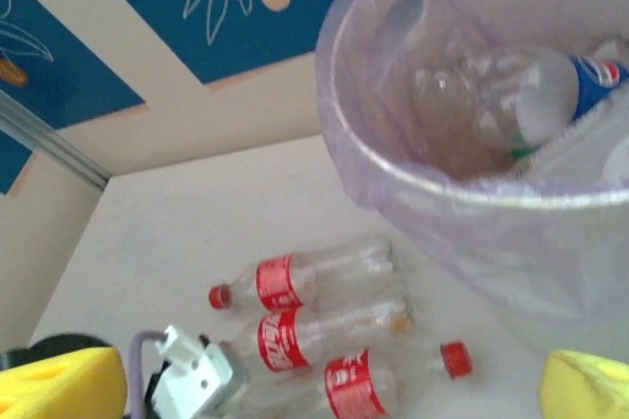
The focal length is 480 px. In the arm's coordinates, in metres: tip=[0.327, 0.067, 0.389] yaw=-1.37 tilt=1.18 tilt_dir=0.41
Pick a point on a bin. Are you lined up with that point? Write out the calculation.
Bin: at (513, 226)
Going straight down, the gripper lands: below the picture
Offset right in the picture: about 0.036 m
Offset up in the picture: about 0.077 m
Picture right, in the arm's axes = (cos(yaw), sin(yaw)) = (cos(-1.37), sin(-1.37)) = (0.199, -0.980)
Picture up, in the arm's axes = (-sin(yaw), cos(yaw)) = (0.980, 0.199)
Move = offset right * picture right + offset up * picture up = 0.036 * (0.199, -0.980) + 0.077 * (0.980, 0.199) = (0.083, -0.020) m
Goal = tip + move = (0.327, 0.067) + (0.083, -0.020) = (0.410, 0.047) m
Distance to move = sqrt(0.083^2 + (-0.020)^2) = 0.085 m
Lined up (within 0.02 m)? 0.085 >= 0.02, so no
